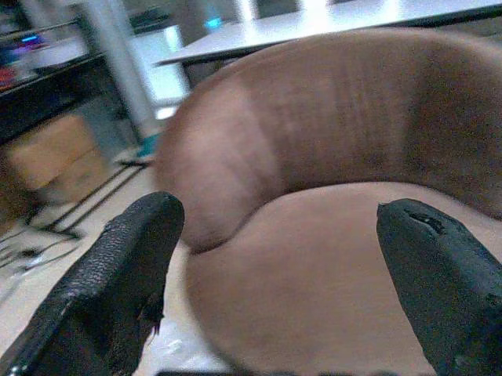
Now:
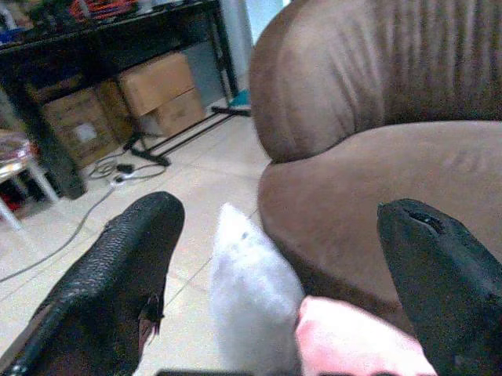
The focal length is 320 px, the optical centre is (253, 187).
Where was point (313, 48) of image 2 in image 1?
[208, 150]
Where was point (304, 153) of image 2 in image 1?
[217, 241]
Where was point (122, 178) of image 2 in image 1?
[28, 266]
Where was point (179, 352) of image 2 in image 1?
out of view
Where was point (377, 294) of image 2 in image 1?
out of view
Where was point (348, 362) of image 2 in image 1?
out of view
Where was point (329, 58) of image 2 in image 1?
[223, 154]
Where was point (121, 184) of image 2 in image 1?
[28, 273]
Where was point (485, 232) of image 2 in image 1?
[363, 311]
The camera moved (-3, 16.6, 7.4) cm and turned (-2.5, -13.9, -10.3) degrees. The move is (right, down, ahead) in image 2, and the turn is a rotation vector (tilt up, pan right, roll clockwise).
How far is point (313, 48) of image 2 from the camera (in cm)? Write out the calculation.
In image 1: (208, 150)
Lens distortion: small
With the camera's turn undone = (208, 150) rotated by (2.5, 13.9, 10.3) degrees = (294, 135)
Parallax in y = 135 - 48 = 87 px
Pixels from centre = 135 - 187 = -52 px
Depth = (focal length * move down - pixels from centre * move ahead) / parallax = (320 * 16.6 - (-52) * 7.4) / 87 = (5312 - (-384.8)) / 87 = 5696.8 / 87 = 65.5 cm
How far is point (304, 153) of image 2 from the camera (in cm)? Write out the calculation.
In image 1: (217, 241)
Lens distortion: small
With the camera's turn undone = (217, 241) rotated by (2.5, 13.9, 10.3) degrees = (287, 226)
Parallax in y = 226 - 153 = 73 px
Pixels from centre = 226 - 187 = 39 px
Depth = (focal length * move down - pixels from centre * move ahead) / parallax = (320 * 16.6 - 39 * 7.4) / 73 = (5312 - 288.6) / 73 = 5023.4 / 73 = 68.8 cm
